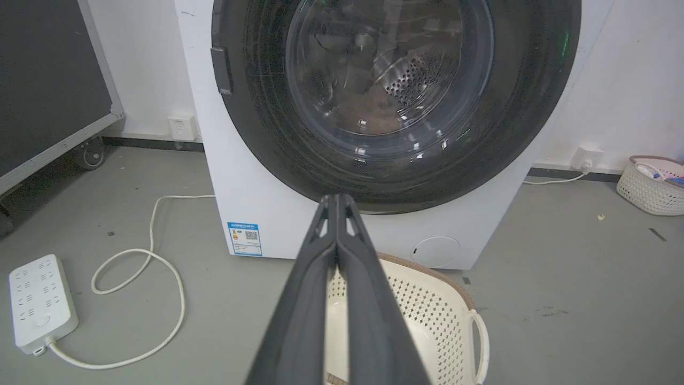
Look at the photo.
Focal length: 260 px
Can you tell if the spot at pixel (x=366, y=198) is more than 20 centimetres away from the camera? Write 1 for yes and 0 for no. 1
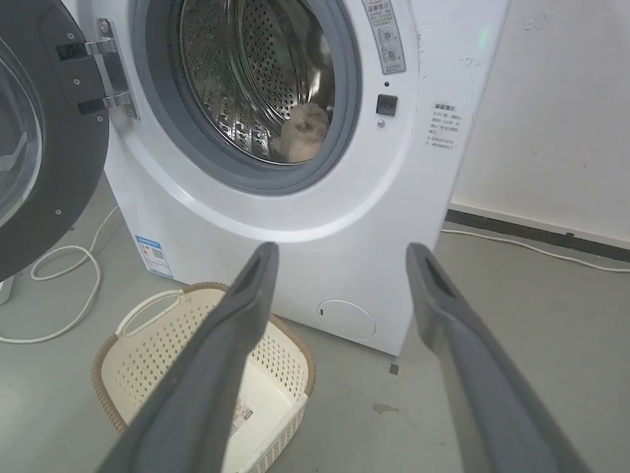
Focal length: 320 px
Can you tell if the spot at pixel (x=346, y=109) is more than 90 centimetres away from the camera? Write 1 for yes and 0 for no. 0
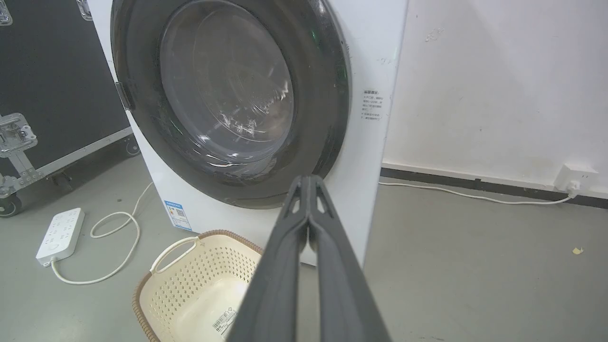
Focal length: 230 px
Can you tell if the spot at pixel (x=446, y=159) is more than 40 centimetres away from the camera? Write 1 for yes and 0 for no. 1
